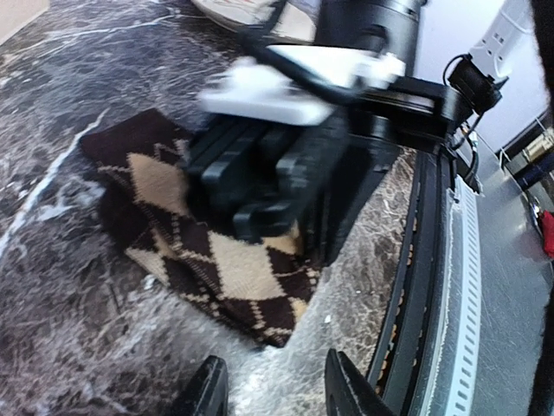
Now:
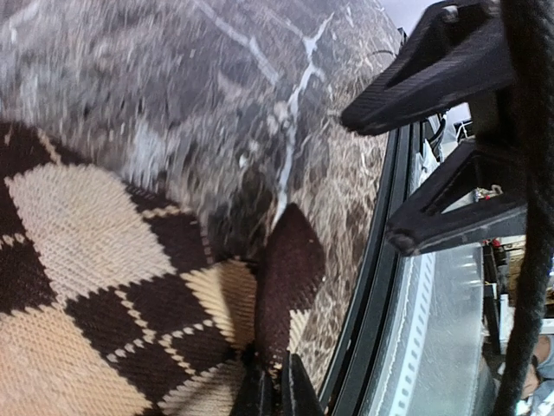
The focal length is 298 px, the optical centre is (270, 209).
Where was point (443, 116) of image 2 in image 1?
[473, 147]
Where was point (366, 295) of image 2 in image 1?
[403, 307]
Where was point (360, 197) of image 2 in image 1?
[386, 232]
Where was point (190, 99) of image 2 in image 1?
hidden
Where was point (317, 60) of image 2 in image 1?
hidden
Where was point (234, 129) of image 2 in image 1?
hidden
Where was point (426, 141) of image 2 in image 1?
[458, 176]
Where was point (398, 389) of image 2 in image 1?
[453, 390]
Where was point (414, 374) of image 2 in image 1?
[470, 379]
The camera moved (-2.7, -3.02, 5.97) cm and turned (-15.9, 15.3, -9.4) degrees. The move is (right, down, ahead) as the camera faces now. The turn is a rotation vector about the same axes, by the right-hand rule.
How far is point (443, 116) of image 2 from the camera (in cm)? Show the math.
In image 1: (473, 147)
Lens distortion: too large to triangulate
Estimated depth ≈ 41.7 cm
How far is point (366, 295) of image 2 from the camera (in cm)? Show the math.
In image 1: (403, 307)
Lens distortion: too large to triangulate
Estimated depth ≈ 17.5 cm
